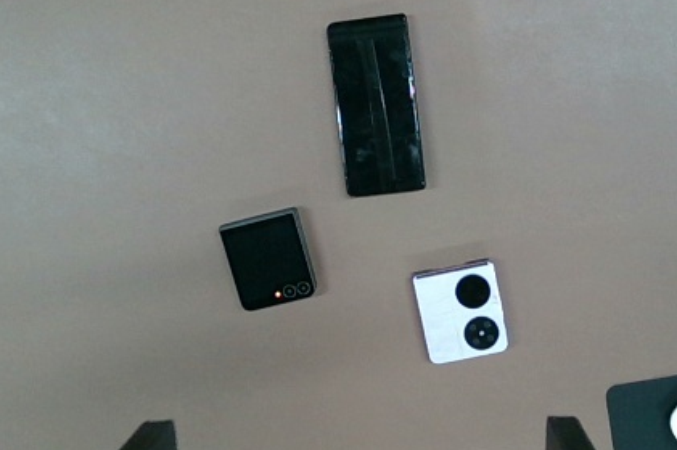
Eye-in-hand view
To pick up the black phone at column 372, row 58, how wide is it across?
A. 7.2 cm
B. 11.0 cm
A. 7.2 cm
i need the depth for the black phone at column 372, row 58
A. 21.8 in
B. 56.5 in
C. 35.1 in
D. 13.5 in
A. 21.8 in
